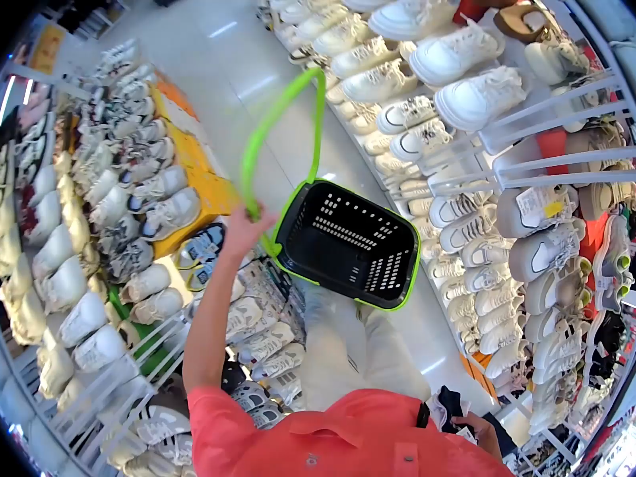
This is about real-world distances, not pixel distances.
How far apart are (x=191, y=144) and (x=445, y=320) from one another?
162.5 centimetres

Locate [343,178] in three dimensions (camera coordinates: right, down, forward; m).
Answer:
(0.137, -0.334, 1.324)

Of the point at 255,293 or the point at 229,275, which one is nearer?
the point at 229,275

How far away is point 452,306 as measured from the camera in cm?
117.0

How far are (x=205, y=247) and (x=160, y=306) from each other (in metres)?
0.256

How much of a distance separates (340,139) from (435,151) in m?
0.666

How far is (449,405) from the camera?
43.5 centimetres

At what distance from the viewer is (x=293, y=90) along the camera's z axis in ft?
1.177

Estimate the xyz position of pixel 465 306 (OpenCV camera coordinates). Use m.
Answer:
(0.797, 0.367, 1.112)

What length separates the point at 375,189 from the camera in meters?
1.249

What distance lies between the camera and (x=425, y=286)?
1.244 m

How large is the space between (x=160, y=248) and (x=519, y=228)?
3.299 feet

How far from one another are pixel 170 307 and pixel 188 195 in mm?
370

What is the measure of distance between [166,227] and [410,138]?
771 mm

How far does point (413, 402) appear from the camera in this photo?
16.56 inches

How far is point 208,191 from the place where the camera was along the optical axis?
82.8cm

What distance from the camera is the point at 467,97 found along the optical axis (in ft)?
0.987

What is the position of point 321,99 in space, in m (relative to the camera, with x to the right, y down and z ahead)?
(0.003, -0.364, 0.565)

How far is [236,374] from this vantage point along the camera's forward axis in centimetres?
71.9
